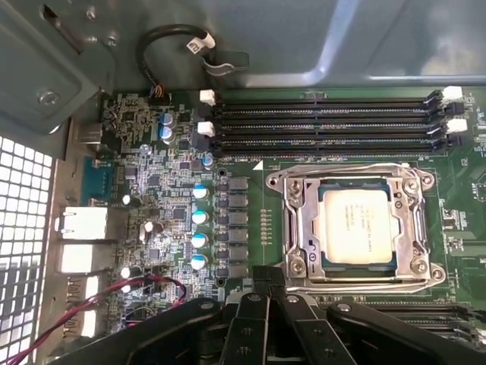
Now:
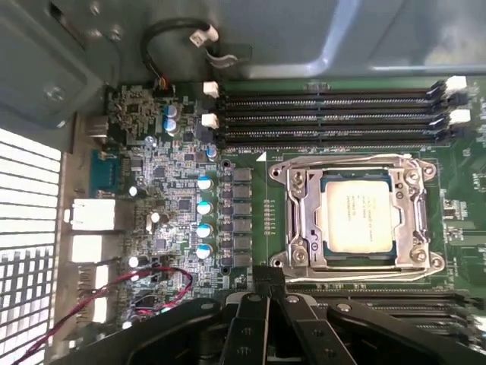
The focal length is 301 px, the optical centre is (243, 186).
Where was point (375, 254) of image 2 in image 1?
[375, 265]
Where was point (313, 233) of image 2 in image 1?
[311, 244]
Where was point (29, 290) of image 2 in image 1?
[13, 301]
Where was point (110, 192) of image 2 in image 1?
[103, 200]
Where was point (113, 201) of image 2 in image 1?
[105, 209]
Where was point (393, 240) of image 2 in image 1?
[393, 251]
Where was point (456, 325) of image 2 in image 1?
[460, 340]
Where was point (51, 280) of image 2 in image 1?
[37, 292]
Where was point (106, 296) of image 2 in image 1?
[96, 308]
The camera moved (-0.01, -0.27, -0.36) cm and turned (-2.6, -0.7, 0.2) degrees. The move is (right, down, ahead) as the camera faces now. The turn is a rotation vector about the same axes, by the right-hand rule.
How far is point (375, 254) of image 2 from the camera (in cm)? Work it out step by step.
In image 1: (375, 265)
Lens distortion: small
Without the rotation = (375, 265) rotated by (2.6, 0.7, -0.2) degrees = (378, 250)
Parallax in y = 250 - 254 = -4 px, too small to triangulate
Estimated depth: about 17.4 cm
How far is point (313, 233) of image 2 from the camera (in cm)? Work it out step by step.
In image 1: (311, 244)
Lens distortion: small
Without the rotation = (311, 244) rotated by (2.6, 0.7, -0.2) degrees = (315, 230)
Parallax in y = 230 - 233 = -3 px, too small to triangulate
Estimated depth: about 17.7 cm
